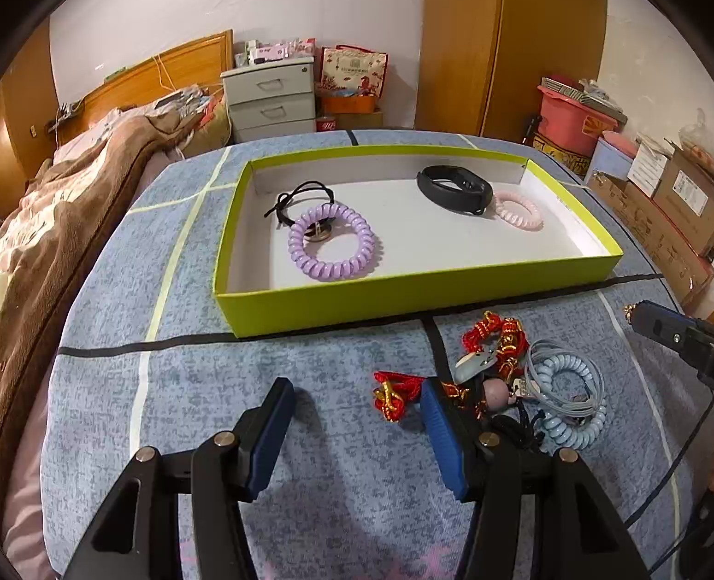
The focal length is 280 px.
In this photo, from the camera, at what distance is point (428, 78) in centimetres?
118.3

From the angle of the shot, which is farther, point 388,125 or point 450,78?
point 388,125

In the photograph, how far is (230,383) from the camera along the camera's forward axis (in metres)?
0.12

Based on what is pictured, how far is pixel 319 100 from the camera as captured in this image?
4.001ft

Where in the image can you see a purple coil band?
(330, 244)

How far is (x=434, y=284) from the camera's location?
0.13m

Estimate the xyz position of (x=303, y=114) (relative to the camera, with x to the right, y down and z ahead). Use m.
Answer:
(-0.238, -0.792, 1.078)

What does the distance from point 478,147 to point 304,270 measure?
30.4 cm

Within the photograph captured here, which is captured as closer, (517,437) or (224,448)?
(224,448)

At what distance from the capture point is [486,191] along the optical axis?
201 mm

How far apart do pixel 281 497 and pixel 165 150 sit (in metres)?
0.89

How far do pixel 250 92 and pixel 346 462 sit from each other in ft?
4.31

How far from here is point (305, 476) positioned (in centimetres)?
9.4

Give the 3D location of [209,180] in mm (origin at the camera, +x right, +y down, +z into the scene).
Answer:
(-152, -116, 251)

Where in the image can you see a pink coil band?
(517, 214)

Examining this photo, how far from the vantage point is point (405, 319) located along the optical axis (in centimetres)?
14.3

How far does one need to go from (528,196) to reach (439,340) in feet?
0.69

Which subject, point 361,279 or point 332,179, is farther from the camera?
point 332,179

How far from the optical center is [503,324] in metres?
0.13
